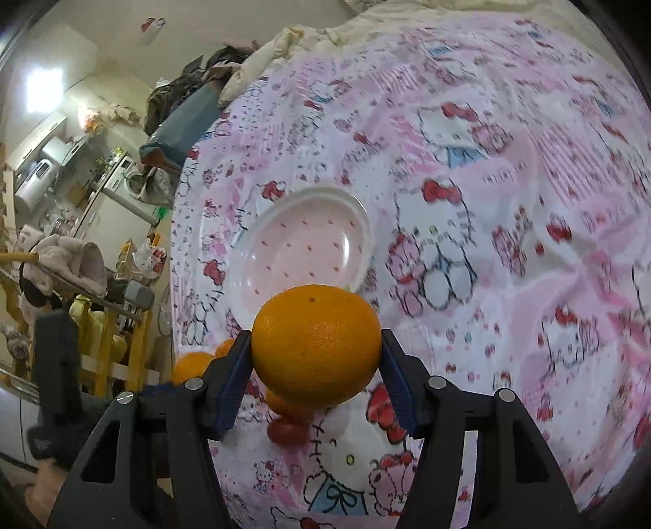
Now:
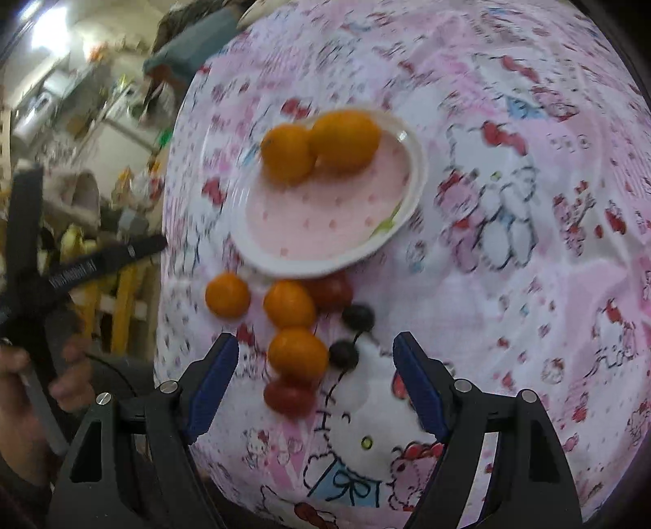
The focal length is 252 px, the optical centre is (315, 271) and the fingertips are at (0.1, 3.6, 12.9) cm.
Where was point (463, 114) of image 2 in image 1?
[407, 177]
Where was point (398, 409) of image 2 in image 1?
[372, 431]
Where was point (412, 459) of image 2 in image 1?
[386, 468]
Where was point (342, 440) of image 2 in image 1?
[331, 461]
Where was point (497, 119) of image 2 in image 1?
[436, 174]
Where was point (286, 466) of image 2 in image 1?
[289, 488]
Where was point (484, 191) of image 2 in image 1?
[423, 247]
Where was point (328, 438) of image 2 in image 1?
[320, 461]
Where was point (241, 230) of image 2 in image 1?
[239, 304]
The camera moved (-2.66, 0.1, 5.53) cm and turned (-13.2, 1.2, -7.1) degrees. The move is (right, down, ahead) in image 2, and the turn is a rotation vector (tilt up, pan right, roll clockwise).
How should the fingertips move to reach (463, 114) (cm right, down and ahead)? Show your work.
In image 1: (407, 177)
Lens distortion: too large to triangulate
Depth ≈ 17.4 cm
Right of the camera ≈ 14.2 cm
Down from the camera ≈ -15.0 cm
From the fingertips = (right, down, depth) - fingertips = (14.2, -15.0, 17.4) - (0.1, 3.6, 12.9) = (14.1, -18.6, 4.5) cm
Between the fingers? no
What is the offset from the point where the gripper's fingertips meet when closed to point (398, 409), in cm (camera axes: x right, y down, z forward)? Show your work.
In image 1: (372, 431)
Lens distortion: too large to triangulate
Depth ≈ 13.9 cm
Right of the camera ≈ 5.4 cm
Down from the camera ≈ 9.0 cm
From the fingertips = (right, down, depth) - fingertips = (5.4, 9.0, 13.9) - (0.1, 3.6, 12.9) = (5.3, 5.4, 1.0) cm
Between the fingers? no
